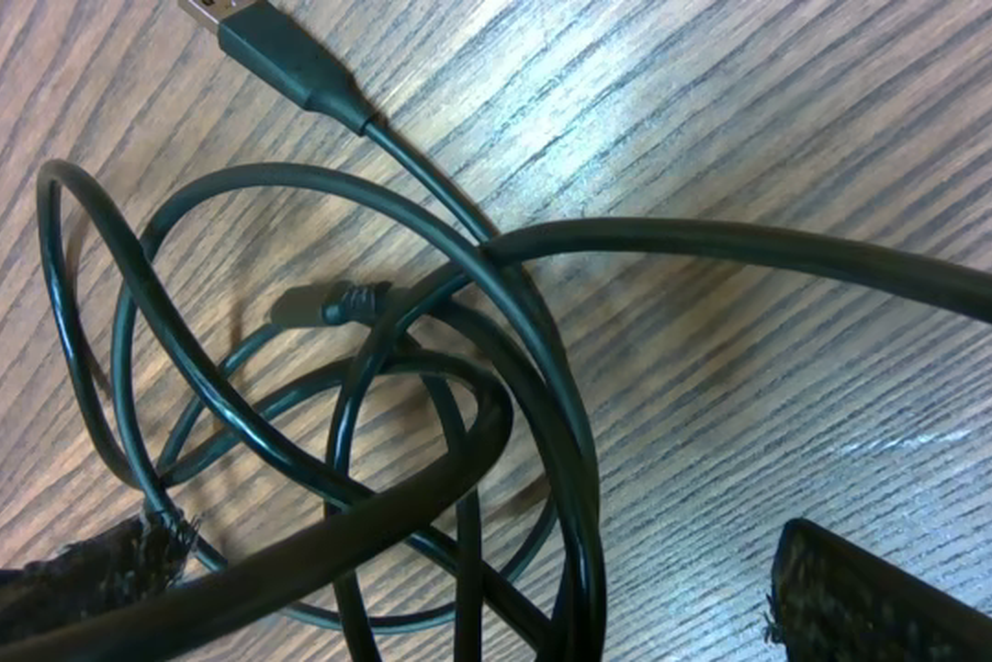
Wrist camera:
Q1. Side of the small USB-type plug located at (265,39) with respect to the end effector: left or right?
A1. Easy: left.

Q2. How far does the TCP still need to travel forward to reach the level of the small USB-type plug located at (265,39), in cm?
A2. It's 7.8 centimeters.

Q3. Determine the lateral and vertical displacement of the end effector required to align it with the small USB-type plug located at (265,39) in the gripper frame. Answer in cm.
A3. You'd move 5.1 centimeters to the left and 7.5 centimeters up.

